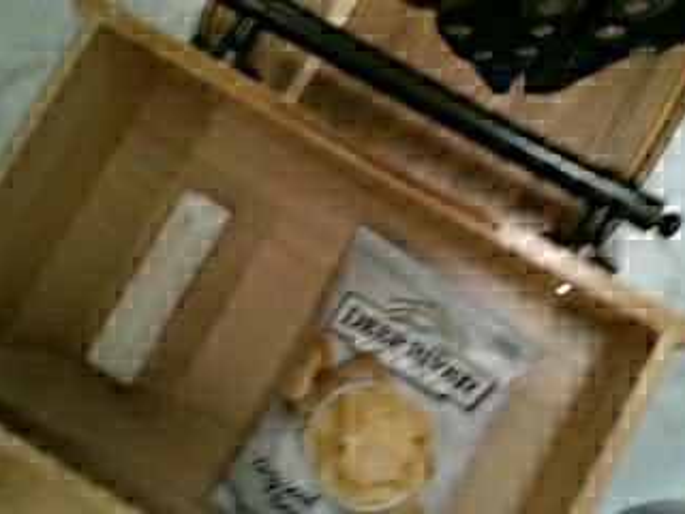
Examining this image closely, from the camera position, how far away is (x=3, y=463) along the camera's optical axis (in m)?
0.327

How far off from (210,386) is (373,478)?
12.1cm

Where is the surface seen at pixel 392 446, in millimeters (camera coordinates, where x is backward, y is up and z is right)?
(-369, -106, 28)

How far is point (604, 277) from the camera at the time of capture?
32.0 cm

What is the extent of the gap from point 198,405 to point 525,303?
21.4cm

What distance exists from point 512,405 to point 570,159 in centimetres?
15.4

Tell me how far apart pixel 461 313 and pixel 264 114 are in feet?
0.519

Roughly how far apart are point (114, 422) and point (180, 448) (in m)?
0.045

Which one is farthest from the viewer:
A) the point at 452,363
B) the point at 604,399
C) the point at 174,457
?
the point at 174,457

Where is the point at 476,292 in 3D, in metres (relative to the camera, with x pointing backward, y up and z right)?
(-0.403, -0.022, 0.083)

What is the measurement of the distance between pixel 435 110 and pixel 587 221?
0.104 metres

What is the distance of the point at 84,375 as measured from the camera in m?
0.430

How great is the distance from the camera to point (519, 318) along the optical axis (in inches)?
15.86

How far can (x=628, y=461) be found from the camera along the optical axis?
16.46 inches

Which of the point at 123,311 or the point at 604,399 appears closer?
the point at 604,399

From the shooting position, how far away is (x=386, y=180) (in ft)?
1.107

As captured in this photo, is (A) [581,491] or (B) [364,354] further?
(B) [364,354]

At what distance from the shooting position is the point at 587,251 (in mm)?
339

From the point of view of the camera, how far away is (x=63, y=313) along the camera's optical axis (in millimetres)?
434

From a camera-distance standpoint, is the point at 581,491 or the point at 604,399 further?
the point at 604,399

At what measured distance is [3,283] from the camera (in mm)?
406

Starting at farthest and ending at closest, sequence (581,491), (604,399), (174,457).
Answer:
(174,457) → (604,399) → (581,491)

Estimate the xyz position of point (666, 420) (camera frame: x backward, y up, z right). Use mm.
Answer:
(-417, -106, 210)
